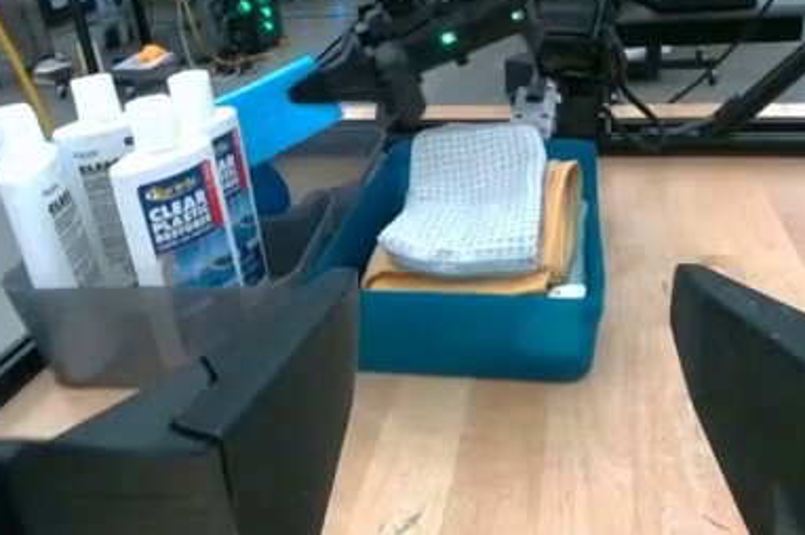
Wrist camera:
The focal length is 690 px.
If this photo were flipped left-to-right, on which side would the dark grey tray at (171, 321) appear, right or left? right
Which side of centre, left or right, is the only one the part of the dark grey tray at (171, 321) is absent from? right
